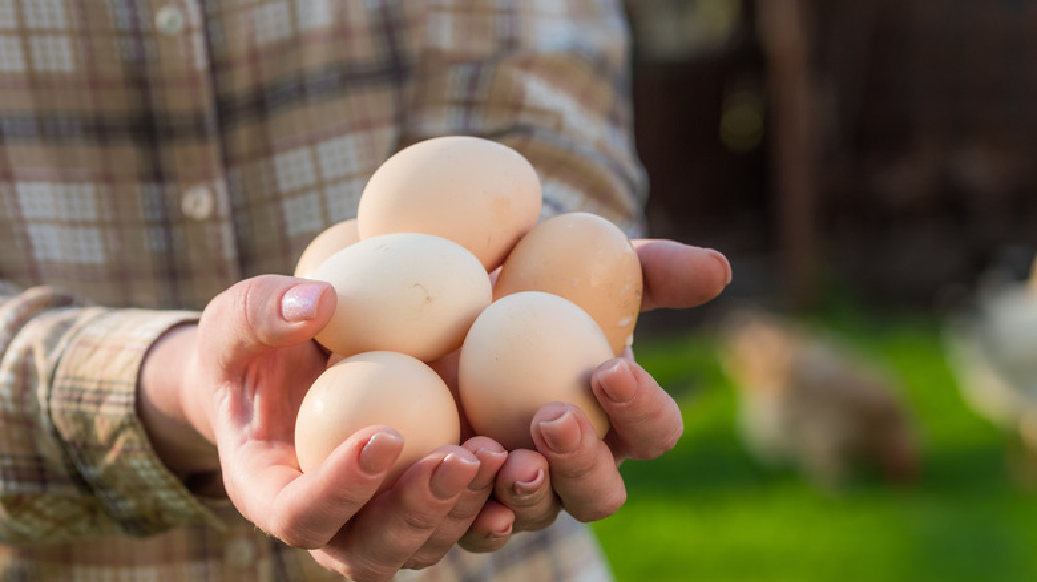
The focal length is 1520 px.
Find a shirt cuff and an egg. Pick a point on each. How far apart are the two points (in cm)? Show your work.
Shirt cuff: pixel (117, 421), depth ≈ 52.0 cm
Egg: pixel (455, 195), depth ≈ 52.7 cm
Gap across the image ≈ 13.9 cm
Depth gap = 52.7 - 52.0 = 0.7 cm
Straight-line distance = sqrt(gap across the image^2 + depth gap^2) = sqrt(13.9^2 + 0.7^2) = 13.9 cm
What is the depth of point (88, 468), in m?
0.537
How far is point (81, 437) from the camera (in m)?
0.533
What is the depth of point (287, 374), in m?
0.505
